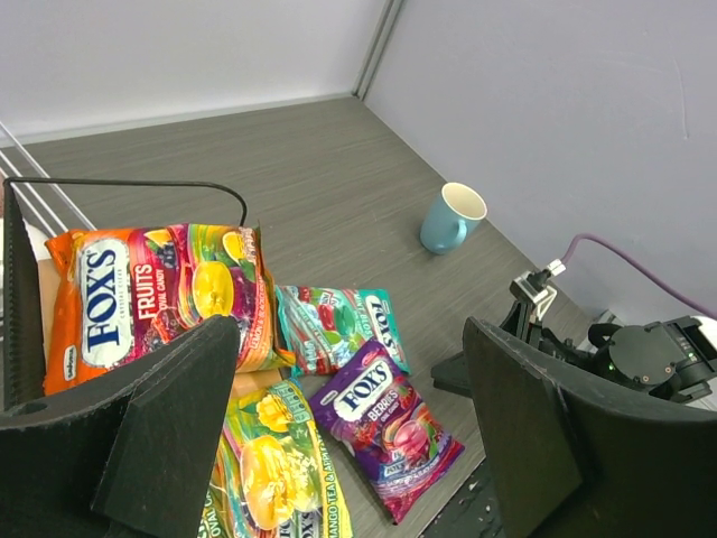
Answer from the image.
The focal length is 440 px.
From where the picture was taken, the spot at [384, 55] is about 96.7 cm away.
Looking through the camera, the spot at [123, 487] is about 7.6 cm away.
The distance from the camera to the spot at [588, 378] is 9.1 cm.
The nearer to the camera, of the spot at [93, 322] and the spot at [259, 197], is the spot at [93, 322].
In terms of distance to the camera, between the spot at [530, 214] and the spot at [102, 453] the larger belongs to the spot at [530, 214].
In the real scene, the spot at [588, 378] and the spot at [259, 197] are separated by 64.7 cm, point to point.
